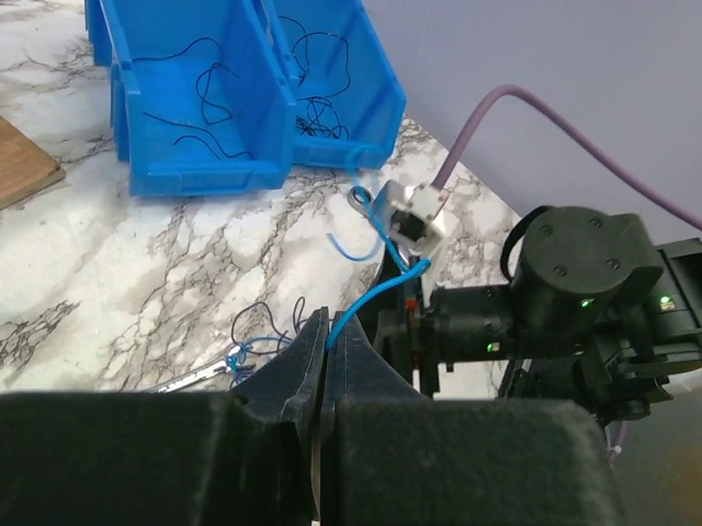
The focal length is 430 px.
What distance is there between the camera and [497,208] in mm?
693

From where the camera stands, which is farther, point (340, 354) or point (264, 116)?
point (264, 116)

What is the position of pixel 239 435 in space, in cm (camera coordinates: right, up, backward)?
(-1.0, -1.5, -3.7)

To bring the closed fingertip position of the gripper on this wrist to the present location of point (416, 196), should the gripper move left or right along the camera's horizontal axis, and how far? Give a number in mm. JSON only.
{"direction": "right", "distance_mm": 44}

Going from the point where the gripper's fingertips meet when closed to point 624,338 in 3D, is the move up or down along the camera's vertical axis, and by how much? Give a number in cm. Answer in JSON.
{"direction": "down", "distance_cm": 2.7}

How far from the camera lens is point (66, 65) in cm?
45.2

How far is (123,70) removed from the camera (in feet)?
1.119

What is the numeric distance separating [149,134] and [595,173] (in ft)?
1.997

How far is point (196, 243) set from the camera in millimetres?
422

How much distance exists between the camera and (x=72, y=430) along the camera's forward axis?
0.104 ft

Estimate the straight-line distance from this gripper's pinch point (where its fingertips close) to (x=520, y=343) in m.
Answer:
0.190

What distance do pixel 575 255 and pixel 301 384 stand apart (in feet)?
0.654

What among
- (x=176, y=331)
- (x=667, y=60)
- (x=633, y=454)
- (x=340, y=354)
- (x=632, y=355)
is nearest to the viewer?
(x=340, y=354)

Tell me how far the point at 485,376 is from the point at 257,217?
0.323 meters

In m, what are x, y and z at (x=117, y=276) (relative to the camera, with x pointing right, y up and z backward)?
(-0.206, -0.007, -0.372)

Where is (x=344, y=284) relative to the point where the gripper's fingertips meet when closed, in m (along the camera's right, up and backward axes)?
(-0.004, 0.001, -0.331)

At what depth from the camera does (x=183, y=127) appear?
1.561 feet

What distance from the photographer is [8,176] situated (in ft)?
1.175

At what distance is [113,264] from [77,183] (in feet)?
0.298

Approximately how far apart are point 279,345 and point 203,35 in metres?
0.383

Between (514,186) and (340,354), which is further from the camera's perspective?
(514,186)

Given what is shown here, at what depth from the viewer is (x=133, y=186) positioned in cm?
37.8

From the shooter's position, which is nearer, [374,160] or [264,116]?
[264,116]

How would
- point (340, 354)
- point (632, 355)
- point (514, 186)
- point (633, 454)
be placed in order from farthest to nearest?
point (514, 186) > point (633, 454) > point (632, 355) > point (340, 354)

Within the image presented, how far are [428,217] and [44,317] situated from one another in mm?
304

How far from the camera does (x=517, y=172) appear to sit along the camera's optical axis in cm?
69.8

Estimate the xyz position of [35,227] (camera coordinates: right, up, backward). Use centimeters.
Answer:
(-27.0, 3.5, -36.0)
